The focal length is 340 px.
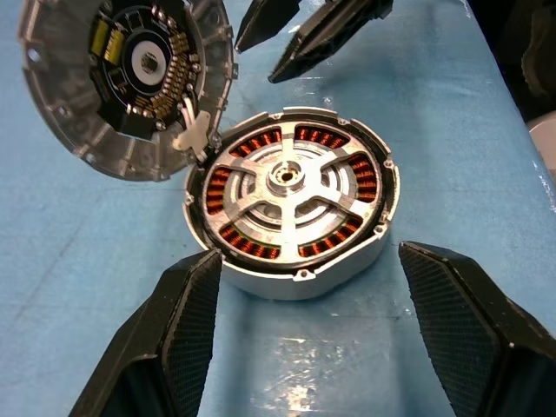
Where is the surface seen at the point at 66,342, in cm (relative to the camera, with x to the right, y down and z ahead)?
(-9.8, 6.0, 15.8)

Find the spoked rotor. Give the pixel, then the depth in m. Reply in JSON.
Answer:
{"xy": [290, 187], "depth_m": 0.143}

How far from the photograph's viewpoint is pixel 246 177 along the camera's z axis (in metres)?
0.16

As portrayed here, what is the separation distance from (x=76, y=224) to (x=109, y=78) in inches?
4.06

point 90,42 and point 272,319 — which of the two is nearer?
point 90,42

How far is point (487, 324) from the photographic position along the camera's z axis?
0.214 feet

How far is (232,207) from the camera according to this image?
0.481 feet

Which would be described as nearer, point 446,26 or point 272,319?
point 272,319

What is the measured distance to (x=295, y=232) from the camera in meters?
0.14

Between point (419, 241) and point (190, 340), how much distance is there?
12.3 cm

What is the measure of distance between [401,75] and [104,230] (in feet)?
0.68

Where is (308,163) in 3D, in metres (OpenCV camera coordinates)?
(0.014, -0.022, 0.150)

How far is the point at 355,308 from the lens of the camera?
0.487ft

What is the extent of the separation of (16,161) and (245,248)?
18.7cm

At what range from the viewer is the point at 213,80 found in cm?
15.8

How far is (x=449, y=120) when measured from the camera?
0.20 m

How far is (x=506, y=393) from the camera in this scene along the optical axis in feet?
0.20

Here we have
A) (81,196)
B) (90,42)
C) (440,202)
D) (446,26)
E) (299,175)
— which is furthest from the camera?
(446,26)
